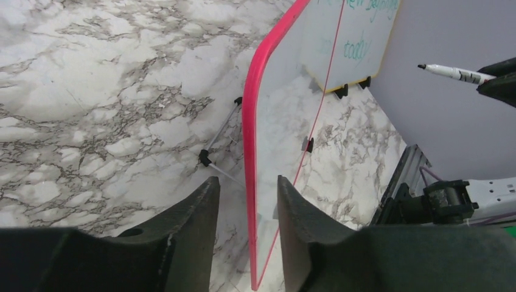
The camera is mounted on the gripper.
Robot, is the white marker under 0.3m from your finger tips? Answer yes or no.

Yes

